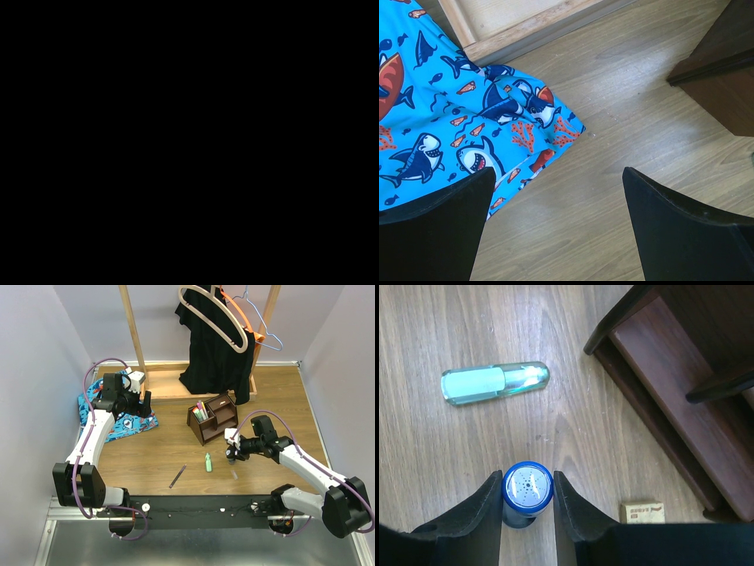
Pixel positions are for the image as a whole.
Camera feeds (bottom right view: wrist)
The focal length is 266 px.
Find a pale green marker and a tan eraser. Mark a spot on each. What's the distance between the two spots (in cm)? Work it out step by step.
Pale green marker: at (494, 383), depth ≈ 20.6 cm
Tan eraser: at (641, 513), depth ≈ 21.4 cm
Gap across the image ≈ 15.7 cm
Depth gap = 21.4 − 20.6 = 0.8 cm
Total distance = √(gap across the image² + depth gap²) = √(15.7² + 0.8²) = 15.7 cm
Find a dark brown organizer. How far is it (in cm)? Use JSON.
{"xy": [686, 381], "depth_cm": 18.7}
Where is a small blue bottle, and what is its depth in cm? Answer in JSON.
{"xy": [528, 486], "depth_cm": 13.2}
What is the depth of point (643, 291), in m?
0.15
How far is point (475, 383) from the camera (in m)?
0.20
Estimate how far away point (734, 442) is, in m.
0.19
